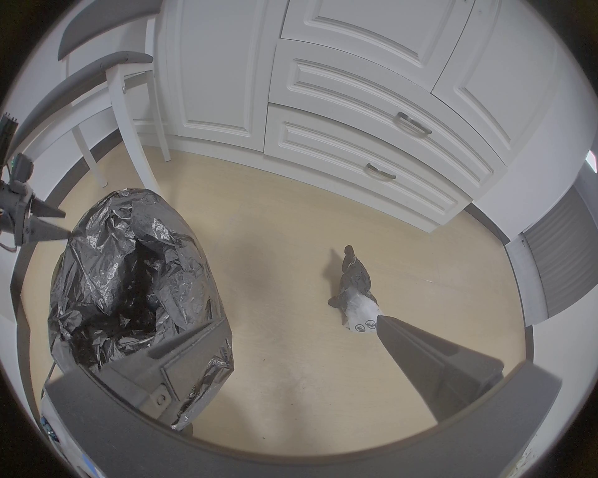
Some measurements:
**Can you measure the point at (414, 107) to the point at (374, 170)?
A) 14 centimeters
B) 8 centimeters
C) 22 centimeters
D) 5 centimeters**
C

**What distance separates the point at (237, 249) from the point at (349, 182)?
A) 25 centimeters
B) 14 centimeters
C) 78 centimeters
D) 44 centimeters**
D

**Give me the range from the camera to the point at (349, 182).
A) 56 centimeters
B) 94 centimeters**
A

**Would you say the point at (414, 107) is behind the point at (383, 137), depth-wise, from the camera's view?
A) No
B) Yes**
A

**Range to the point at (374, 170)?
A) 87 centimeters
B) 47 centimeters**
B

